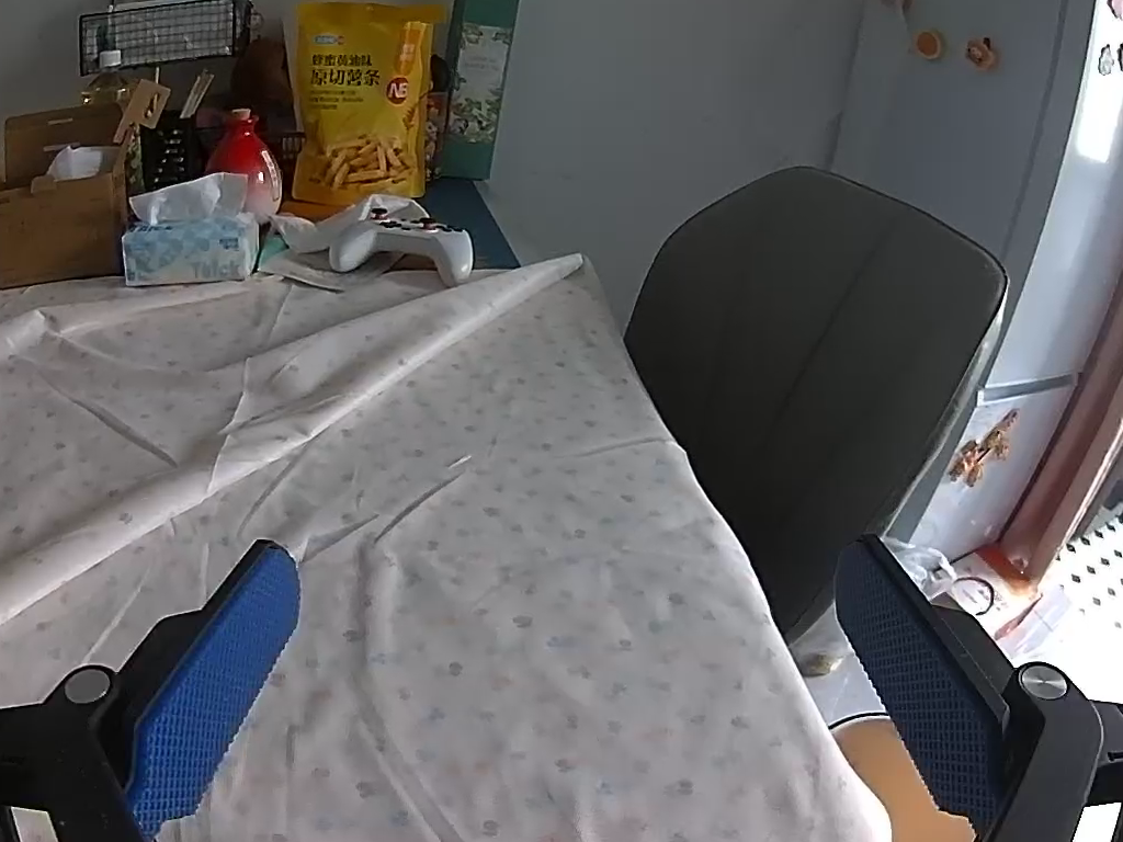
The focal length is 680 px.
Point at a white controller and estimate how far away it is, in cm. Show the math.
Position in the image: (444, 245)
Endpoints: (338, 237), (472, 255)
Size in the image = √((472 - 338)² + (255 - 237)²) = 135 px
True size ≈ 14.2 cm
Distance from the camera = focal length · true size / size in the image = 680 · 14.2 / 135 = 71.5 cm
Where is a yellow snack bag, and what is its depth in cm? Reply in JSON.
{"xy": [359, 56], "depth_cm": 79.7}
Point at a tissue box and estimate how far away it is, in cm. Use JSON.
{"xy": [201, 249], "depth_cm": 58.6}
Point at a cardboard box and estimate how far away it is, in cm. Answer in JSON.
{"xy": [55, 229], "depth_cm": 54.7}
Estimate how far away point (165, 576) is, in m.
0.31
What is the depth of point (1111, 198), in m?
0.88
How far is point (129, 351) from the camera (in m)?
0.48
